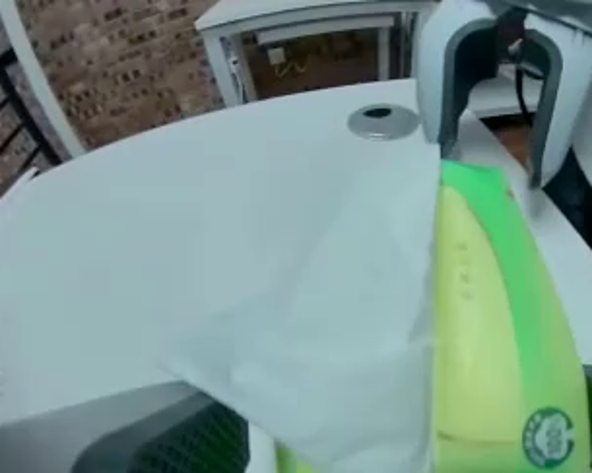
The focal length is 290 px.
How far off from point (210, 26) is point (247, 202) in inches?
36.23

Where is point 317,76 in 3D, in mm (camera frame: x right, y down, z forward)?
(71, -912, 1609)

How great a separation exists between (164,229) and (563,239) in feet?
0.938

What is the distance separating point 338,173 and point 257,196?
6.3 centimetres

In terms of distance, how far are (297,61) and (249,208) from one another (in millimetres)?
1625

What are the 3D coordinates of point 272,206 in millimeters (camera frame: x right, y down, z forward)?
(-17, -21, 220)

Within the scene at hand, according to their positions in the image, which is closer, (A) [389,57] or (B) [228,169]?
(B) [228,169]

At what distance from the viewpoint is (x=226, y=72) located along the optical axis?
3.296 ft

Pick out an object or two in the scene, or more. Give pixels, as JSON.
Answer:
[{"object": "white tissue", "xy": [327, 316]}, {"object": "pack", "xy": [482, 359]}]

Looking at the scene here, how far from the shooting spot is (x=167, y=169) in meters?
0.290

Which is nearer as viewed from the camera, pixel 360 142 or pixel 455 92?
pixel 455 92

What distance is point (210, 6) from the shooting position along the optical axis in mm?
1386

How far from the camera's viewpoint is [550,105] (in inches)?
4.19

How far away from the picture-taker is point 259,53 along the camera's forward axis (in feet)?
5.010

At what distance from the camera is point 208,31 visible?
0.876 meters

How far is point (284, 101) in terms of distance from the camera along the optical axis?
325 mm

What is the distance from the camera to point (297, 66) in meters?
1.573

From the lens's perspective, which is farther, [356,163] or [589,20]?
[356,163]
